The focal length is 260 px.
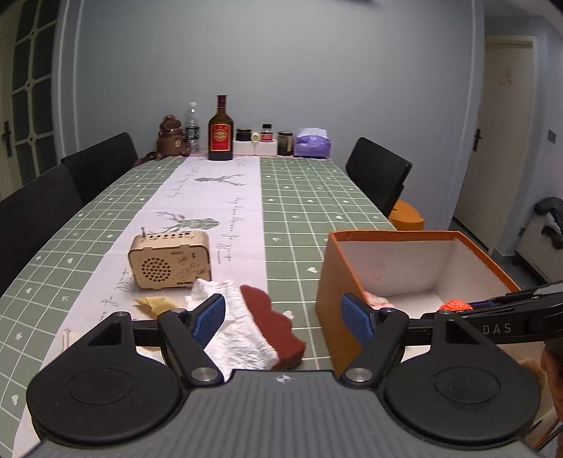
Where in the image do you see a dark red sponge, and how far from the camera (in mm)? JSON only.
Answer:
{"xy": [273, 317], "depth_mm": 285}

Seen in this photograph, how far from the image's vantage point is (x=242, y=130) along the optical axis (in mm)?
1015

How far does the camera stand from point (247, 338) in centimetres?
23.1

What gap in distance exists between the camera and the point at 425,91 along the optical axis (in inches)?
40.44

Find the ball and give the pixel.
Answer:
(456, 305)

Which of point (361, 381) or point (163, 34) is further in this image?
point (163, 34)

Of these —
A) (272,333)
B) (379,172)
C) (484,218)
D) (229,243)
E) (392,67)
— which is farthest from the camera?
(484,218)

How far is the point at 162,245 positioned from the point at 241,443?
0.321 meters

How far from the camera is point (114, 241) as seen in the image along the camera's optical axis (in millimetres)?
440

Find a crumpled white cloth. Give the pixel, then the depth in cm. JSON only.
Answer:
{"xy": [243, 338], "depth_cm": 23.1}

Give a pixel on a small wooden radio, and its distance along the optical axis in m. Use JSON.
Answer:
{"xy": [170, 261], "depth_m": 0.329}

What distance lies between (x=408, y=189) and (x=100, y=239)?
137.3 centimetres

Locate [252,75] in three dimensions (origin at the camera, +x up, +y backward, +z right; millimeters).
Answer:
(665, -952, -124)

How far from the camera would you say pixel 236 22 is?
81.7 centimetres

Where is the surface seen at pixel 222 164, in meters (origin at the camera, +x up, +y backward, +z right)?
(0.253, -0.910, -0.214)

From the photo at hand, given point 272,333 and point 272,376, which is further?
point 272,333

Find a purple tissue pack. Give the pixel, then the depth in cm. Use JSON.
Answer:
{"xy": [312, 143], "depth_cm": 104.4}

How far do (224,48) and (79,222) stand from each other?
871mm

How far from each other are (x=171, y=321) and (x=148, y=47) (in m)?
1.235

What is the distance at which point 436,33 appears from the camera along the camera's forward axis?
855 mm

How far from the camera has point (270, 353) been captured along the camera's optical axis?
21.7 centimetres

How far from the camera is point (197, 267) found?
1.129 ft
